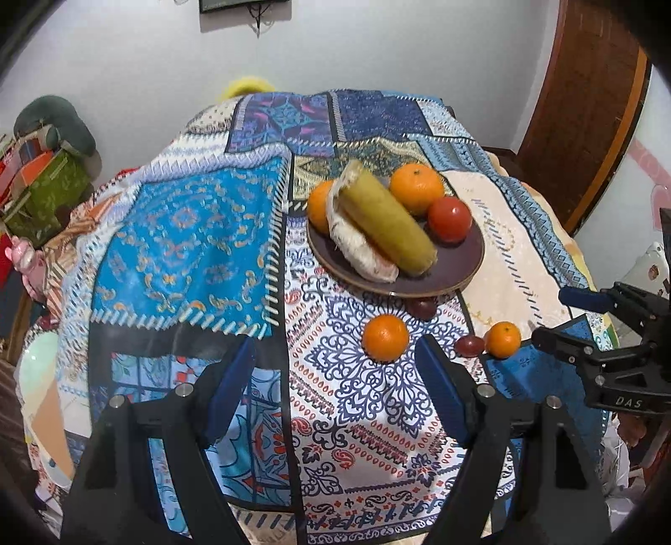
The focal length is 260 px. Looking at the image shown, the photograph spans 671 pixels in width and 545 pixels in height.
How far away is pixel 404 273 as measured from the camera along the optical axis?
0.240 meters

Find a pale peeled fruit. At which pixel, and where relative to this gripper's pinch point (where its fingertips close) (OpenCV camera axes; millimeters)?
(357, 247), offset (17, -53, 79)

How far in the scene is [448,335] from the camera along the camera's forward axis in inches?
8.38

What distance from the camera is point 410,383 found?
0.186 m

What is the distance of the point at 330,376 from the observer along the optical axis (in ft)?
0.620

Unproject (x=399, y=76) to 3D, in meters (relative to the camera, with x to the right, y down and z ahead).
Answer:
(0.348, -1.074, 1.099)

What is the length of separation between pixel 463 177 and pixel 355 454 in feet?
1.337

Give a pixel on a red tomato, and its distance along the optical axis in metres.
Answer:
(450, 219), 0.241 metres

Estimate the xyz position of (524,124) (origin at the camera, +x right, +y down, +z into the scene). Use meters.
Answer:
(1.576, -1.222, 1.471)

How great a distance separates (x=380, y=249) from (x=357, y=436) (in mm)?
154

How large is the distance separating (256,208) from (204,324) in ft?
0.509

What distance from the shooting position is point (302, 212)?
0.988ft

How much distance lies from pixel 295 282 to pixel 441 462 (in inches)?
7.69

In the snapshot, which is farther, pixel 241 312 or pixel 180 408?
pixel 241 312

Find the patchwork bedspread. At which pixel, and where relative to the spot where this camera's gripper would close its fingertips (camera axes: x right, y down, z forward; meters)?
(189,235), offset (-0.156, -0.072, 0.111)

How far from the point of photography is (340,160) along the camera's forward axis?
0.398m

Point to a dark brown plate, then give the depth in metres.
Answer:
(470, 268), 0.228 metres

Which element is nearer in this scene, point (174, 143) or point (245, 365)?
point (245, 365)

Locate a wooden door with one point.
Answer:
(587, 105)

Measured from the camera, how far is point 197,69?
30.85 inches

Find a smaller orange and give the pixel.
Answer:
(320, 206)

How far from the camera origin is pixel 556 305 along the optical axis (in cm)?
23.0

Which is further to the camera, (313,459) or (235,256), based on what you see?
(235,256)
